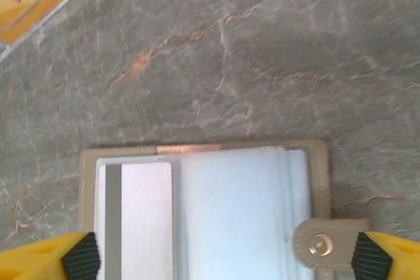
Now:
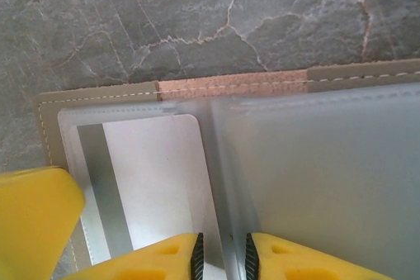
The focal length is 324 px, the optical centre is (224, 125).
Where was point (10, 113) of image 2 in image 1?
[57, 155]
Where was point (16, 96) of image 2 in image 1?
[67, 145]
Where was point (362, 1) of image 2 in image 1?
[246, 118]
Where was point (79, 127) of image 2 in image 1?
[107, 167]
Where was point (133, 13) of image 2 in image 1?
[152, 110]
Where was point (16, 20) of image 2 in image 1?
[82, 104]
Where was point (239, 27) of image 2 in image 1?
[200, 122]
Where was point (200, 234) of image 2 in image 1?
moved
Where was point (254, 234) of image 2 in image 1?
moved
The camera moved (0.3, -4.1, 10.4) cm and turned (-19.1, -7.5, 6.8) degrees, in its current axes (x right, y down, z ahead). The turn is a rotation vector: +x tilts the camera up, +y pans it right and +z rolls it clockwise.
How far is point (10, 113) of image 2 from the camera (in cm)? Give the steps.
Match in image 1: (57, 155)
Lens distortion: small
With the camera's turn undone = (57, 155) rotated by (19.1, 7.5, -6.8) degrees = (104, 64)
Parallax in x = 104 - 10 = 94 px
Pixels from centre = 104 - 224 = -120 px
Depth = (focal length * move right - pixels from centre * move ahead) / parallax = (324 * 0.3 - (-120) * 10.4) / 94 = (97.2 - (-1248)) / 94 = 1345.2 / 94 = 14.3 cm
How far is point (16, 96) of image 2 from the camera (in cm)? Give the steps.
Match in image 1: (67, 145)
Lens distortion: small
With the camera's turn undone = (67, 145) rotated by (19.1, 7.5, -6.8) degrees = (110, 53)
Parallax in x = 110 - 16 = 94 px
Pixels from centre = 110 - 224 = -114 px
Depth = (focal length * move right - pixels from centre * move ahead) / parallax = (324 * 0.3 - (-114) * 10.4) / 94 = (97.2 - (-1185.6)) / 94 = 1282.8 / 94 = 13.6 cm
